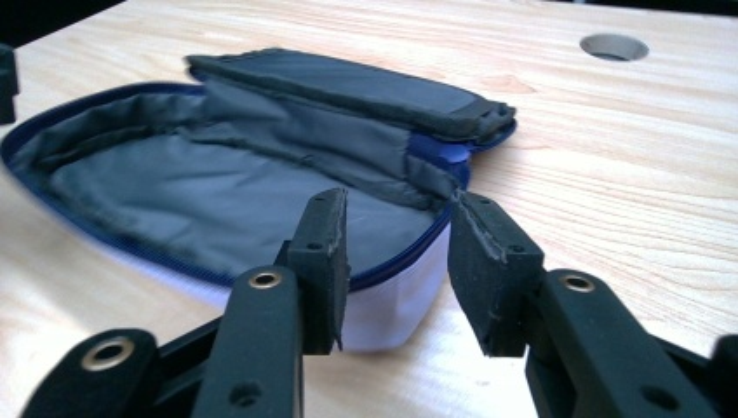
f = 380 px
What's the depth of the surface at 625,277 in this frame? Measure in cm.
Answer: Maybe 16.9 cm.
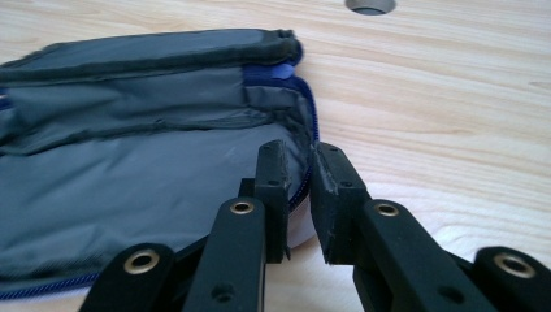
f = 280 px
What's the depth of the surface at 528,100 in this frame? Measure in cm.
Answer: Maybe 19.4 cm.
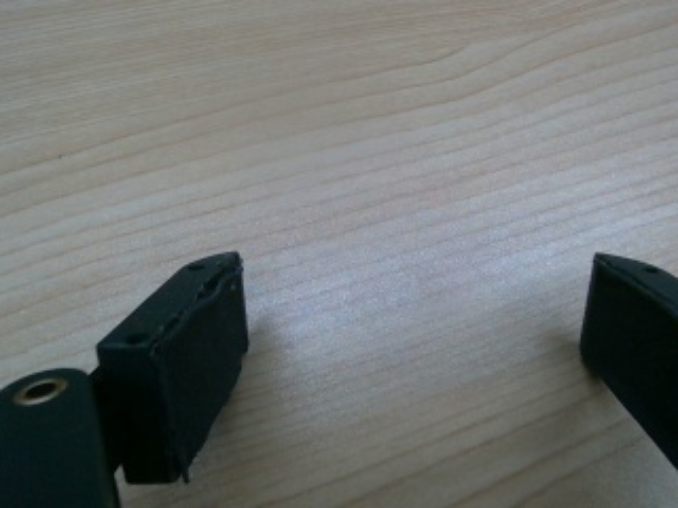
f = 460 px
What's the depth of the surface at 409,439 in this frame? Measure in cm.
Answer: Maybe 9.3 cm.
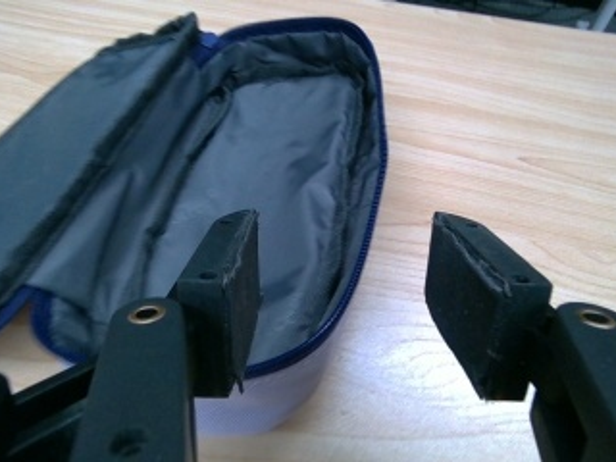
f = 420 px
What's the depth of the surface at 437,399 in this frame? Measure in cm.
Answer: Maybe 16.6 cm.
